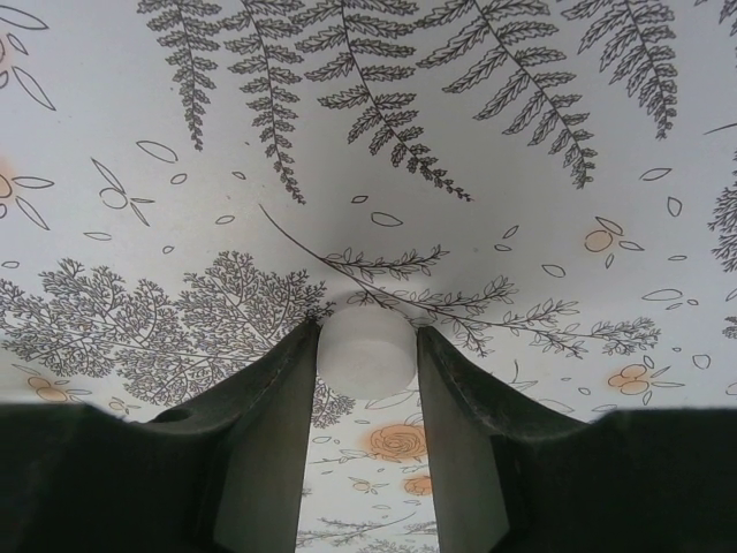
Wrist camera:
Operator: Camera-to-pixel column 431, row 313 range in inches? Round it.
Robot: 6 in
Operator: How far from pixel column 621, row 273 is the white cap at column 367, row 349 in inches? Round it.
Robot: 3 in
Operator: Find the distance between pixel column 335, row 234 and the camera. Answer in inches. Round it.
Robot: 5 in
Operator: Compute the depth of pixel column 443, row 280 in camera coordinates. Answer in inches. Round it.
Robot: 5 in
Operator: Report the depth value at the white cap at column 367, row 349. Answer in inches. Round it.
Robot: 5 in
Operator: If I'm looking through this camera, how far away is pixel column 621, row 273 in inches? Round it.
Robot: 5 in
